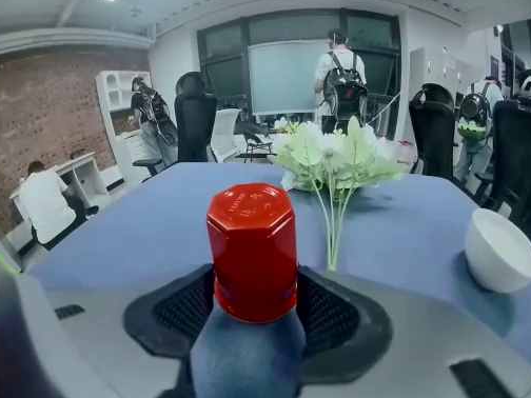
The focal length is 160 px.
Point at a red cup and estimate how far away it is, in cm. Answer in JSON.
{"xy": [251, 218], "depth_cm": 7.5}
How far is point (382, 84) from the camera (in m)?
1.949
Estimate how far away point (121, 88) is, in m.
1.967
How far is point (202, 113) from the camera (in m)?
0.983
